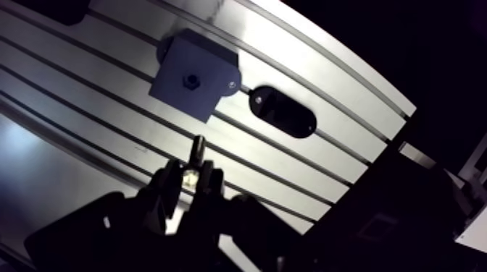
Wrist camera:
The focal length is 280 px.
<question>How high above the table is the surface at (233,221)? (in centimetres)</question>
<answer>About 26.1 cm</answer>
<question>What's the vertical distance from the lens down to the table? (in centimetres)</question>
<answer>About 35.1 cm</answer>
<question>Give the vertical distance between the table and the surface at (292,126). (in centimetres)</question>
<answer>About 1.7 cm</answer>
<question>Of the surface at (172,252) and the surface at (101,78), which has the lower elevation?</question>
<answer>The surface at (101,78)</answer>
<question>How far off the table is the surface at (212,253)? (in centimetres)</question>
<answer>About 29.3 cm</answer>
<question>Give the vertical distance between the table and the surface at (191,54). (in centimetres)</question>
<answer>About 7.0 cm</answer>
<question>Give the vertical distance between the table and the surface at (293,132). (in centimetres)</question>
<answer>About 1.7 cm</answer>
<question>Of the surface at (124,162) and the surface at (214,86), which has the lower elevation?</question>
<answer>The surface at (124,162)</answer>
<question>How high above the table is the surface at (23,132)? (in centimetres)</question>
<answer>About 1.6 cm</answer>
